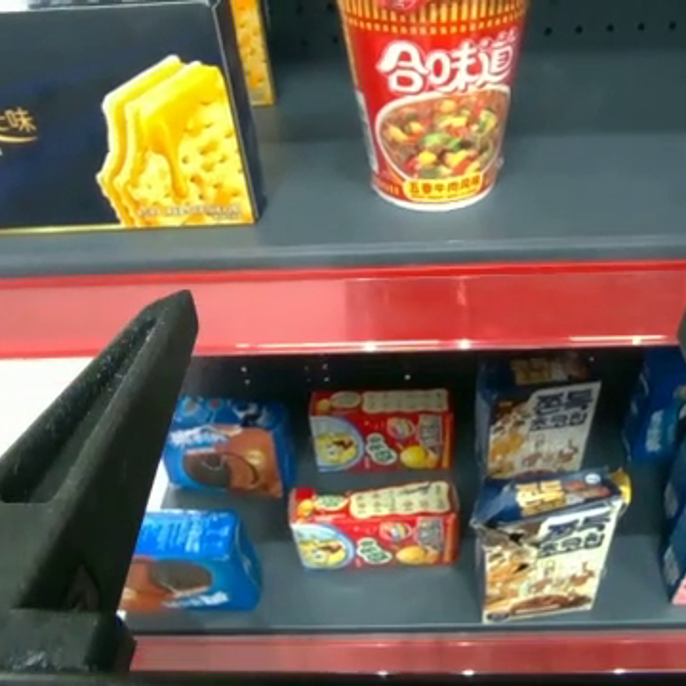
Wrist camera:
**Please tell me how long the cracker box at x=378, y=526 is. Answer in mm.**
Roughly 148 millimetres.

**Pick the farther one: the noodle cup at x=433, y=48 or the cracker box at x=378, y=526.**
The cracker box.

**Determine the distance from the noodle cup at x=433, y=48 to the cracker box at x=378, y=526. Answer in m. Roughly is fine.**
Roughly 0.42 metres.

